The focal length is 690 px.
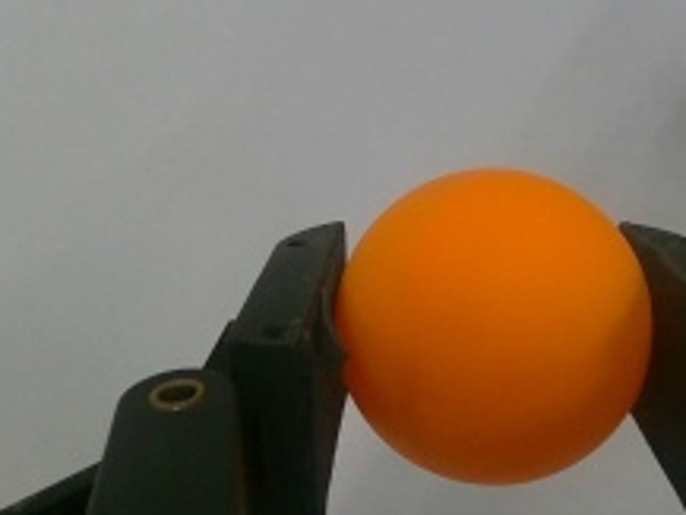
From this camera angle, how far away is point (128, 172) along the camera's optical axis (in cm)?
21.6

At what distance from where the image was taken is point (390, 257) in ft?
0.294

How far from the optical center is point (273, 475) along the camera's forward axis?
81mm

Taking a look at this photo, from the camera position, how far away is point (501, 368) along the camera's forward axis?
3.19 inches

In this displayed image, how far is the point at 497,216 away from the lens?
8.8 cm

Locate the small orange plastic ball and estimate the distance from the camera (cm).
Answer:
[494, 323], 8.1 cm

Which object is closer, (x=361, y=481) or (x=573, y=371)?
(x=573, y=371)

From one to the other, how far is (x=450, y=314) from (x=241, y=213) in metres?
0.142

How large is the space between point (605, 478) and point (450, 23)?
17.0cm

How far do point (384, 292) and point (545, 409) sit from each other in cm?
2.5

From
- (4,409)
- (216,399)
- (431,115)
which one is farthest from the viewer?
(431,115)

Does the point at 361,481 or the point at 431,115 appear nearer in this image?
the point at 361,481

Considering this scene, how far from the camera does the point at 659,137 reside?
25.3cm

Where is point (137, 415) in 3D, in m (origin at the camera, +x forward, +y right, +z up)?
(0.071, -0.021, -0.016)

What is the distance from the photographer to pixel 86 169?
21.5 cm

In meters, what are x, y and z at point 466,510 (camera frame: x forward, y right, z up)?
(0.192, 0.035, -0.072)

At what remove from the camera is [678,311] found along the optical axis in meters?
0.083
